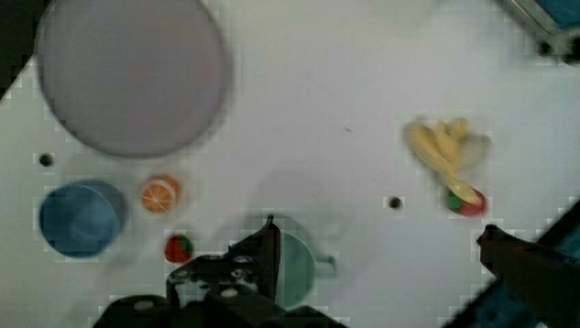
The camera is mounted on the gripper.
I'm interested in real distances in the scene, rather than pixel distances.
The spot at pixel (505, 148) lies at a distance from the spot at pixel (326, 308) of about 33.0 cm.
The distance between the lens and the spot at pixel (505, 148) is 58.9 cm.
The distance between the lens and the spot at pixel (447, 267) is 56.6 cm.
